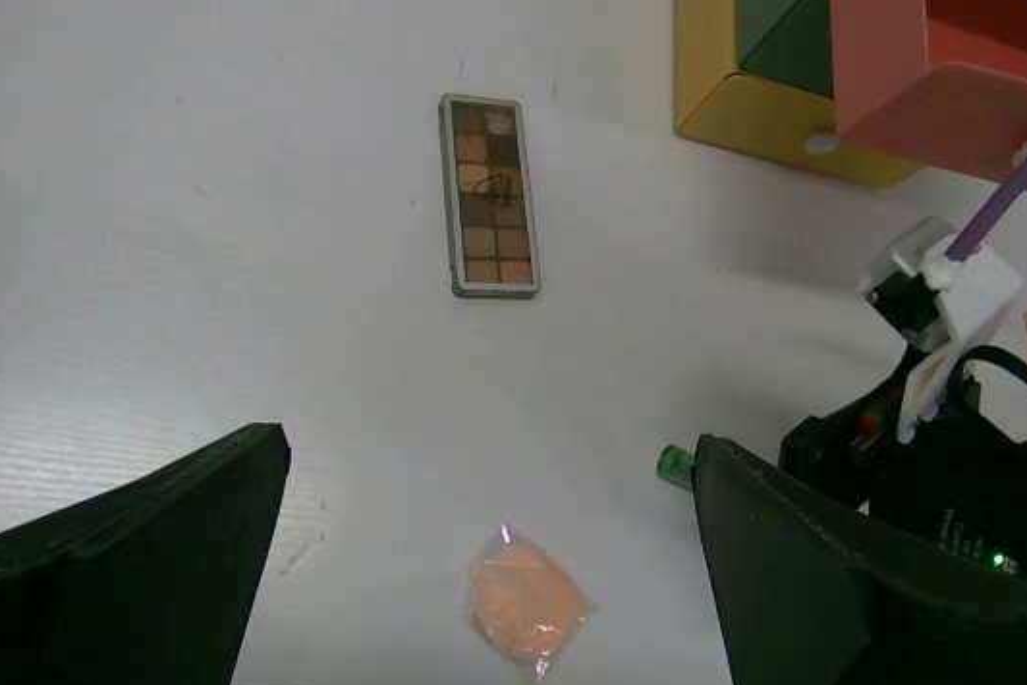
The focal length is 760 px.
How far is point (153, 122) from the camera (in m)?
0.41
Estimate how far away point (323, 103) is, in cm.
44.7
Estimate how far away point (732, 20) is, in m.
0.46
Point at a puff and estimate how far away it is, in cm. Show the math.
Location: (527, 604)
Endpoints: (474, 567), (570, 636)
Apparent span = √((570 − 474)² + (636 − 567)²) = 118 px
True span ≈ 6.4 cm
Distance from the camera = focal length × true span / apparent span = 760 × 6.4 / 118 = 41.2 cm
